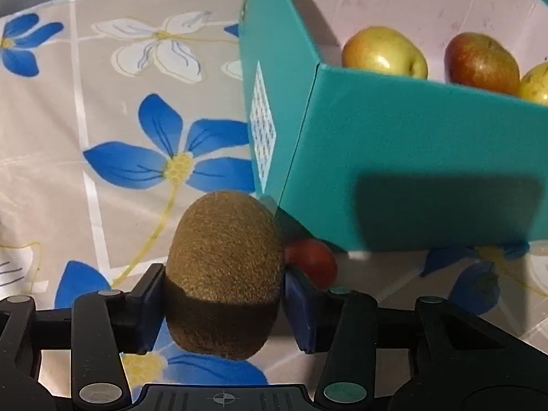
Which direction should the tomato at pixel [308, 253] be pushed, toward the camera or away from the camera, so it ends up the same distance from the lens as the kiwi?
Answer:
toward the camera
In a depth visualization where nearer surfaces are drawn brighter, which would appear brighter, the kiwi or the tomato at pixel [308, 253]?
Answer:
the kiwi
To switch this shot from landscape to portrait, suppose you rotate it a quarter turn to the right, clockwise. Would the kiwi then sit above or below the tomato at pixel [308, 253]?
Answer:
above
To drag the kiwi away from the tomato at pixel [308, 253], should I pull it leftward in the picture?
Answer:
yes
